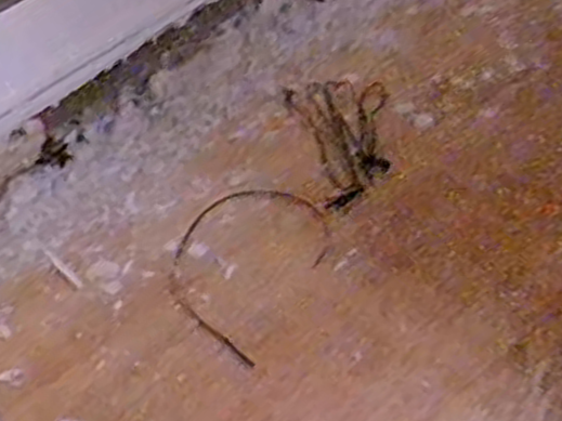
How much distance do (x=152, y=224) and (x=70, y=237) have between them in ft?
0.191

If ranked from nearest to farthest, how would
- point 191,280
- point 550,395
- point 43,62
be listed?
point 550,395, point 191,280, point 43,62

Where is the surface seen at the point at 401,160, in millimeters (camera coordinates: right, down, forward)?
(95, -40, 676)

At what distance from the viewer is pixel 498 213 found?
610 millimetres

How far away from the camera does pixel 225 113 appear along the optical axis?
2.318ft

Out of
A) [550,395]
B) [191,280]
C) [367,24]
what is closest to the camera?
[550,395]

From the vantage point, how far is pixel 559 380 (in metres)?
0.513

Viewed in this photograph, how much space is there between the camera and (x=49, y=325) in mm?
547

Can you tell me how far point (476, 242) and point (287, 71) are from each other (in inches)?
9.62

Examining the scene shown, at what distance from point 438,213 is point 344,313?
11.3 centimetres

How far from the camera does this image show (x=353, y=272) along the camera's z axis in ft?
1.931

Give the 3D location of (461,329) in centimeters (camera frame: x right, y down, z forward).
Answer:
(11.4, 7.5, 54.5)

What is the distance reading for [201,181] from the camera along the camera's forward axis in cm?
64.4

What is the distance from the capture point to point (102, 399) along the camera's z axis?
1.657 ft

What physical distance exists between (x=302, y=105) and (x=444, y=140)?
0.394 feet

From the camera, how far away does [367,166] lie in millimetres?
665

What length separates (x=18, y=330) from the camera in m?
0.544

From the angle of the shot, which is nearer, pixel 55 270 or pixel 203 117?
pixel 55 270

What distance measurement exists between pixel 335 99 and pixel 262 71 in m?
0.073

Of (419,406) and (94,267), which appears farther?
(94,267)

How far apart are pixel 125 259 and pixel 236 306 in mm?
88

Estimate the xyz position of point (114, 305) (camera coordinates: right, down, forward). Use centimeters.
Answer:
(-11.0, 6.3, 55.8)

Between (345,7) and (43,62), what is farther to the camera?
(345,7)
